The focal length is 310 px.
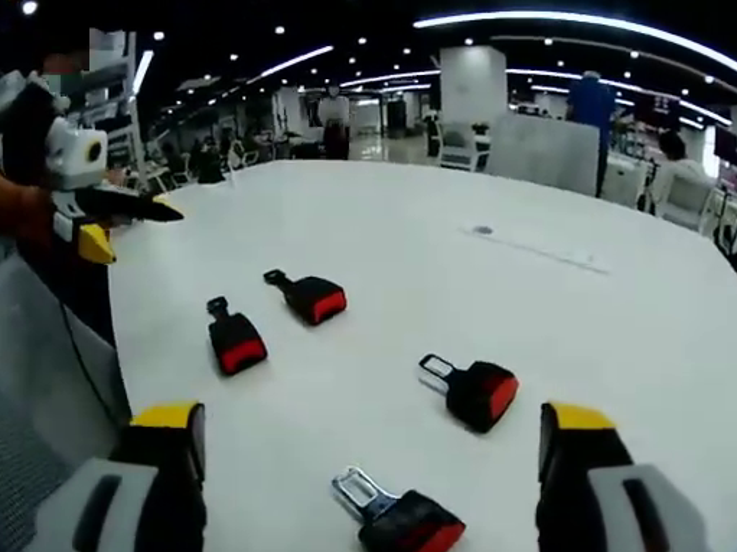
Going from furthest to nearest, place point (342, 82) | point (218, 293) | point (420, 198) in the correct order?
point (342, 82) > point (420, 198) > point (218, 293)

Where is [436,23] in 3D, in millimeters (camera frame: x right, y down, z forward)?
(1190, -4257, 3735)

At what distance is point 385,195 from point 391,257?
399 mm

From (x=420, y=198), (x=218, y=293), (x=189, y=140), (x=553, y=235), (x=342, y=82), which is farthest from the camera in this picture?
(x=342, y=82)

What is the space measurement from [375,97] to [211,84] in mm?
3615

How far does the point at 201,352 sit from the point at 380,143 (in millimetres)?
6248

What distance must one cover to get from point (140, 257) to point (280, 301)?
0.45 metres

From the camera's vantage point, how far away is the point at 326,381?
10.31 inches

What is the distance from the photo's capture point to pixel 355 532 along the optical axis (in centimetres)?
14.1

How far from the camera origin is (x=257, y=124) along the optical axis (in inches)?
225.88

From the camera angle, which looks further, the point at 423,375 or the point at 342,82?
the point at 342,82

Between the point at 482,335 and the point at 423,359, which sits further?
the point at 482,335

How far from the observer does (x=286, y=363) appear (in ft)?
0.93

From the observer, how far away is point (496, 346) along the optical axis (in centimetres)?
28.5

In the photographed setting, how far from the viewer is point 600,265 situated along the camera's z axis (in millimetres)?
415

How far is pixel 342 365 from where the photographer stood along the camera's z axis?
0.28 metres

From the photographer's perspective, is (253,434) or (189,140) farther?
(189,140)

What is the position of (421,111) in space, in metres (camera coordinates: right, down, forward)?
(1.129, -3.404, 5.599)

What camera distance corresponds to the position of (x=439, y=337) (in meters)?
0.31

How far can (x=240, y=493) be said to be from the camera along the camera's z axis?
16.1 cm

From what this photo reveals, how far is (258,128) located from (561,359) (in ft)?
22.52

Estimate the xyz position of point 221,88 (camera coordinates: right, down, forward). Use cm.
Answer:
(-315.6, -406.7, 510.9)

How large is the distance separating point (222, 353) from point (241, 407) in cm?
5.5
